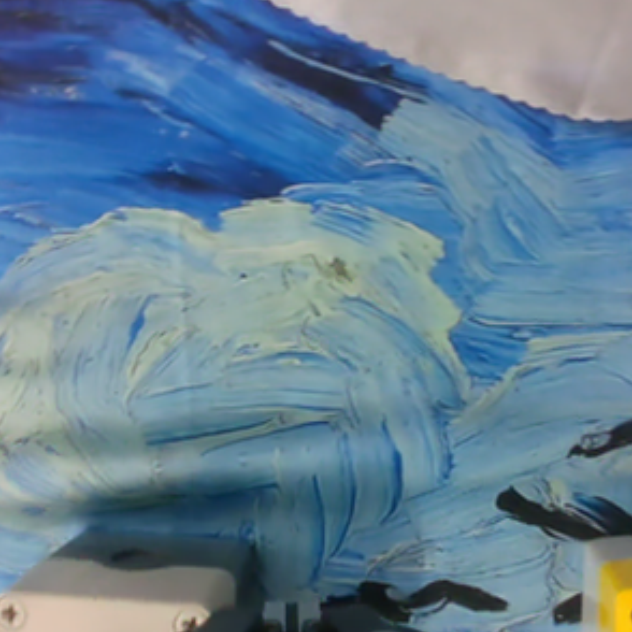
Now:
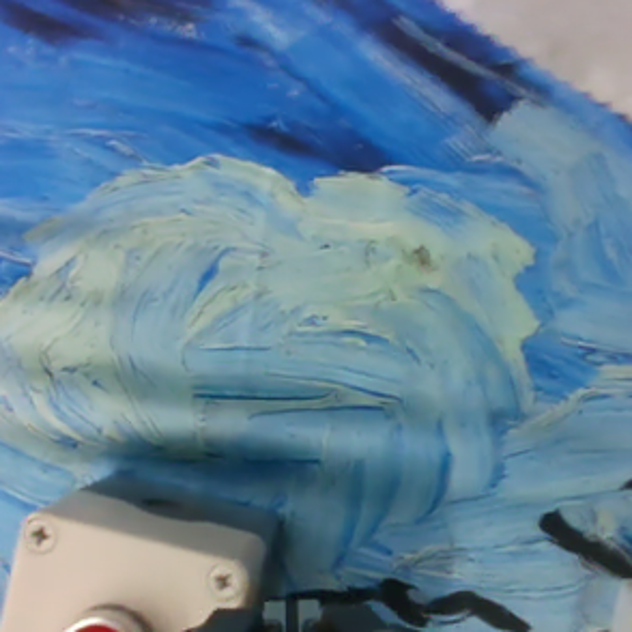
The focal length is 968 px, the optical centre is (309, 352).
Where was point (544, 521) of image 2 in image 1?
[501, 500]
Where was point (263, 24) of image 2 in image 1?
[141, 73]
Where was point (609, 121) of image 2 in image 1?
[489, 103]
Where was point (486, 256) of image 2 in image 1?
[398, 256]
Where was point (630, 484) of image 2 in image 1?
[576, 450]
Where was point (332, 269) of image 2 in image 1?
[253, 297]
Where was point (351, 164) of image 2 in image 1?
[252, 192]
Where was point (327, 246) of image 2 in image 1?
[245, 275]
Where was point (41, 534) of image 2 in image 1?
[11, 611]
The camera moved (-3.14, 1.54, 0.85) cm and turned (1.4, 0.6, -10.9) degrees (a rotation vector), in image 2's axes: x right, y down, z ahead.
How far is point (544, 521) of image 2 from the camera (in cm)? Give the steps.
Match in image 1: (501, 500)
Lens distortion: small
Without the rotation = (501, 500) rotated by (-1.4, -0.6, 10.9) degrees = (458, 557)
Disparity in x = 458 - 544 = -86 px
Pixels from centre = 458 - 309 = 149 px
Depth = (focal length * move right - pixels from centre * move ahead) / disparity = (968 * (-3.14) - 149 * 0.85) / (-86) = (-3039.52 - 126.65) / (-86) = -3166.17 / (-86) = 36.8 cm
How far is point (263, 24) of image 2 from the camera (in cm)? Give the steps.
Match in image 1: (141, 73)
Lens distortion: small
Without the rotation = (141, 73) rotated by (-1.4, -0.6, 10.9) degrees = (185, 70)
Disparity in x = 185 - 263 = -78 px
Pixels from centre = 185 - 309 = -124 px
Depth = (focal length * move right - pixels from centre * move ahead) / disparity = (968 * (-3.14) - (-124) * 0.85) / (-78) = (-3039.52 - (-105.4)) / (-78) = -2934.12 / (-78) = 37.6 cm
